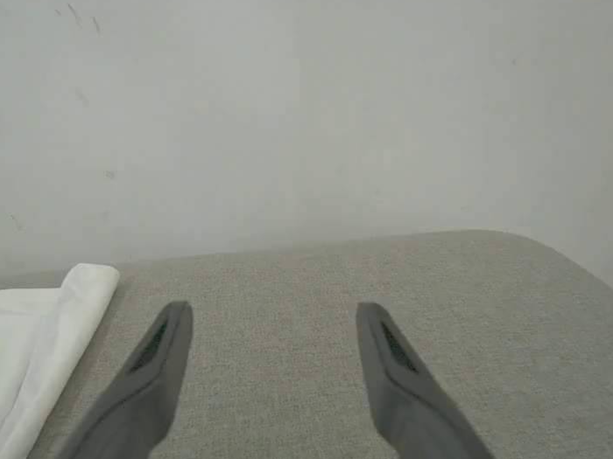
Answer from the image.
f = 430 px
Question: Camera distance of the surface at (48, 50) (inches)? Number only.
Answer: 16.6

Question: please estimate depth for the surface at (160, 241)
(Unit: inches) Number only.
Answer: 21.2

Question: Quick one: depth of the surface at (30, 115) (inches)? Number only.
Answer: 17.6

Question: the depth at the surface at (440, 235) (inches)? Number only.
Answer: 17.5

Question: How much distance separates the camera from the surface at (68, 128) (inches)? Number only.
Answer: 18.0

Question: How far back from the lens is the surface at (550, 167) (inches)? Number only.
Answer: 22.7

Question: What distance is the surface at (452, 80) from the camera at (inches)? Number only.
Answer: 19.8

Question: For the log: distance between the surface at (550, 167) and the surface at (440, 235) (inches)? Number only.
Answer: 9.3

